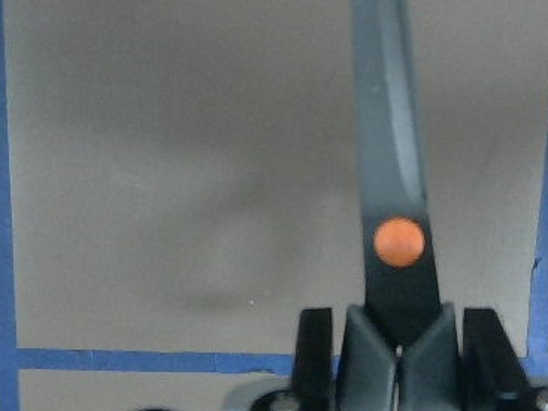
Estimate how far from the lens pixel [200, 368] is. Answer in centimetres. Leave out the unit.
31.9
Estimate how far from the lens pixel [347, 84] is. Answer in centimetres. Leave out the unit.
28.8
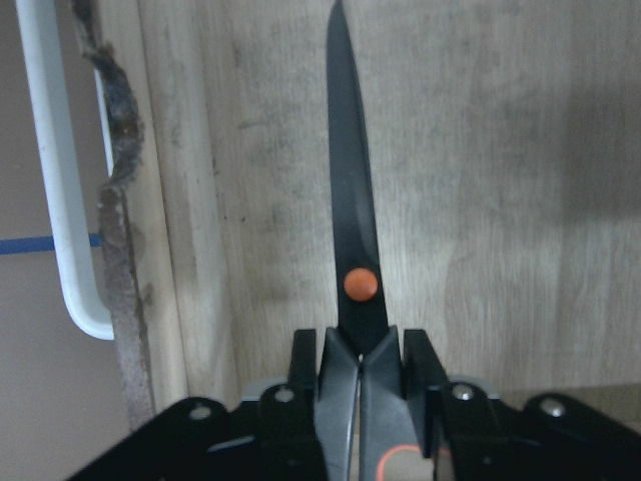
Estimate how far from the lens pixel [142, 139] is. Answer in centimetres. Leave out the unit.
16.2
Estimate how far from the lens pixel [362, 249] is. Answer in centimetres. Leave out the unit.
13.8
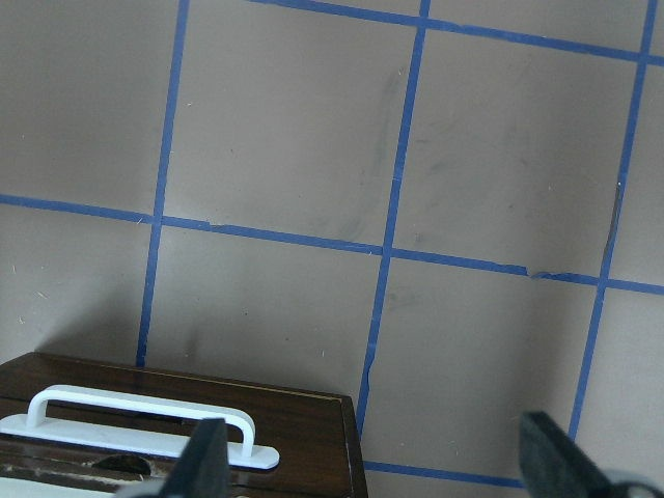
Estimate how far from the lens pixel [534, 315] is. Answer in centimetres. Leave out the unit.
51.8
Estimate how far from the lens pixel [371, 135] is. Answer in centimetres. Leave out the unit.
49.8
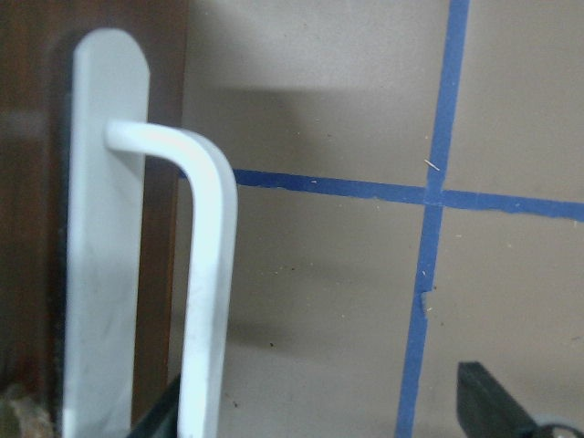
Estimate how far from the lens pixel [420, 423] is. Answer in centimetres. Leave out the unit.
25.2
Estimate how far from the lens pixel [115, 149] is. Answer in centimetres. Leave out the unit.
13.1
